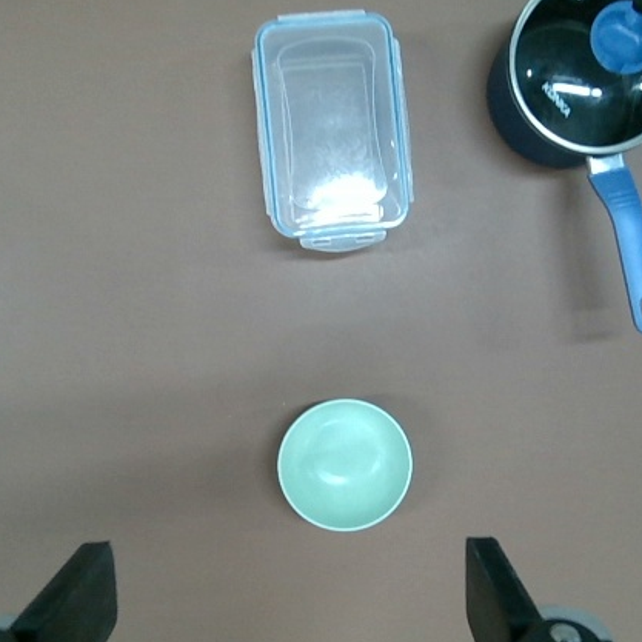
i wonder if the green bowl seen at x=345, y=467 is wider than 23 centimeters No
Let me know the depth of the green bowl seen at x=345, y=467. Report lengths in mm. 641 millimeters
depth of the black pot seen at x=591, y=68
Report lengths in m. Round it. 0.57 meters
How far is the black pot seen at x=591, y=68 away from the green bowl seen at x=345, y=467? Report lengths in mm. 470 millimeters
